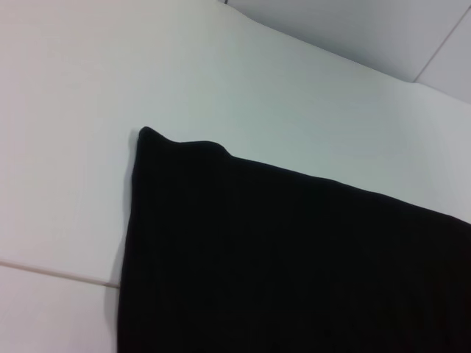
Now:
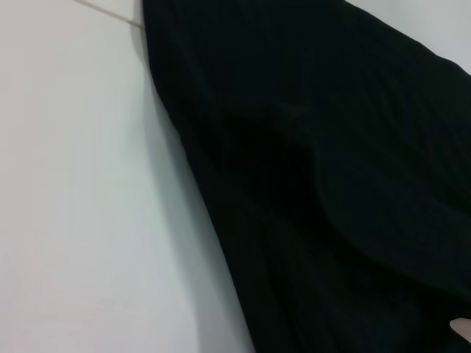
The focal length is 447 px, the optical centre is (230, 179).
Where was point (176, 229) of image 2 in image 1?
out of view
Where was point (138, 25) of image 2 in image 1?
[115, 286]
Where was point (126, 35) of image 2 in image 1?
[99, 303]
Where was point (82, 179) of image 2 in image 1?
out of view
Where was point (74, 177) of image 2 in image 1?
out of view
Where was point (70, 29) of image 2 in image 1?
[38, 313]
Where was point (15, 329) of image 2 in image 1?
out of view
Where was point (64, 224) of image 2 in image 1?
out of view
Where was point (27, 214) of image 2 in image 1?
out of view
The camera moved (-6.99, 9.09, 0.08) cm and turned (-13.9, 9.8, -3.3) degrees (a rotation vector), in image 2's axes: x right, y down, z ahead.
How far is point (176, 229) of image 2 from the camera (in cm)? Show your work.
Same point in image 1: out of view, so can't triangulate
Depth by eye ≈ 21.8 cm
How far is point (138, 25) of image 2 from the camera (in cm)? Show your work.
Same point in image 1: (115, 286)
Lens distortion: small
With the camera's turn undone = (115, 286) rotated by (13.9, -9.8, 3.3) degrees = (30, 169)
Shift in y = 169 - 25 = 144 px
Pixels from centre = 169 - 179 = -10 px
Depth = (focal length · move down - pixels from centre · move ahead) / shift = (447 · 9.09 - (-10) · 0.08) / 144 = (4063.23 - (-0.8)) / 144 = 4064.03 / 144 = 28.2 cm
